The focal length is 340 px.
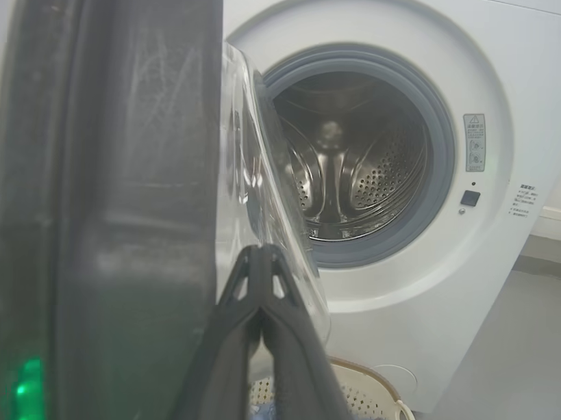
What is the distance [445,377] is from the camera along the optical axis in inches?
23.84

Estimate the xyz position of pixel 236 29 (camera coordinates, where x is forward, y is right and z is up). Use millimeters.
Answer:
(435, -56, 232)

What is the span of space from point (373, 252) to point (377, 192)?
3.86 inches

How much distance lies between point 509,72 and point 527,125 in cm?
7.3

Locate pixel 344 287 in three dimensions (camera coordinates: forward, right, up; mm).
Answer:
(577, 110, -134)

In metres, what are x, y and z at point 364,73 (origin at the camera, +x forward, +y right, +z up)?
(0.452, 0.111, 0.180)

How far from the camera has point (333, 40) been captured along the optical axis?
442 millimetres

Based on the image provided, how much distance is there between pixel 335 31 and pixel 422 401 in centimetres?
66.0

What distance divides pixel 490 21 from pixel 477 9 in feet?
0.07

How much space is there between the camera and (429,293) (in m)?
0.54

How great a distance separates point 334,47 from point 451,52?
0.14 metres

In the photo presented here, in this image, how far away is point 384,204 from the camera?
529 mm

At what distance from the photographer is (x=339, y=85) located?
46.6 centimetres

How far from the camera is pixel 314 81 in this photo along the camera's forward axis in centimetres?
46.6

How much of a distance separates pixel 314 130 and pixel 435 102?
0.542ft

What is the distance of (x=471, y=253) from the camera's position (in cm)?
50.8

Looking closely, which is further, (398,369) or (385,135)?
(398,369)

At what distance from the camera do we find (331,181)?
0.54 meters

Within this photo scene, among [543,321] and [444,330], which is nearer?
[444,330]

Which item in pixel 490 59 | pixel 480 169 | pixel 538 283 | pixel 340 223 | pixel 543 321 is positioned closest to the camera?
pixel 490 59

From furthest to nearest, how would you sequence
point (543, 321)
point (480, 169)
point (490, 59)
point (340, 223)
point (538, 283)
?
point (538, 283) → point (543, 321) → point (340, 223) → point (480, 169) → point (490, 59)

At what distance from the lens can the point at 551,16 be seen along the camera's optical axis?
389mm

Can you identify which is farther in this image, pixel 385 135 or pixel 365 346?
pixel 365 346
